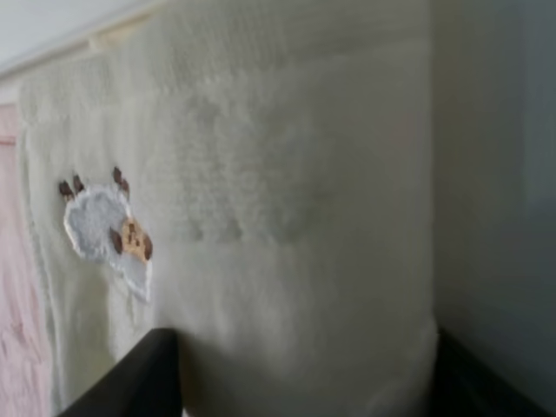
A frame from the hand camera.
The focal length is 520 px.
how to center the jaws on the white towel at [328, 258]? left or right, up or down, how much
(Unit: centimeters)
0.4 centimetres to the right; 3.3 centimetres up.
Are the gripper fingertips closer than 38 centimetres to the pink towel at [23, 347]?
Yes.
